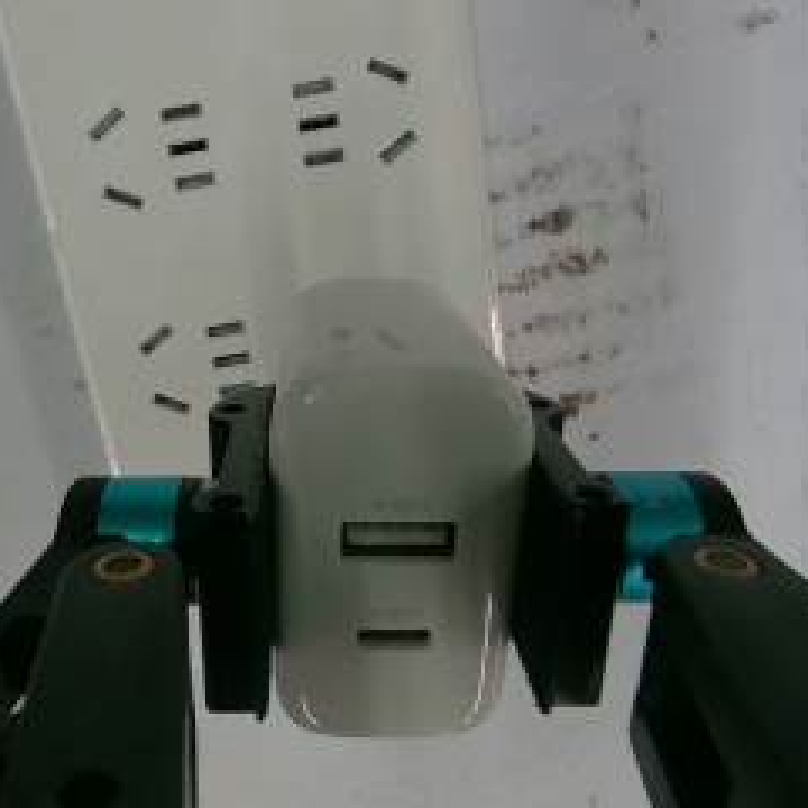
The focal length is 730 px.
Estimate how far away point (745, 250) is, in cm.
17.3
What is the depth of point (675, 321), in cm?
17.8
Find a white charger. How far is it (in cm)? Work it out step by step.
Pixel: (398, 432)
Endpoints: (277, 508), (523, 508)
Size in the image = 523 - 277 = 246 px
True size ~ 3.0 cm
Depth = focal length * true size / size in the image = 730 * 3.0 / 246 = 8.9 cm
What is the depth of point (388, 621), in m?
0.09
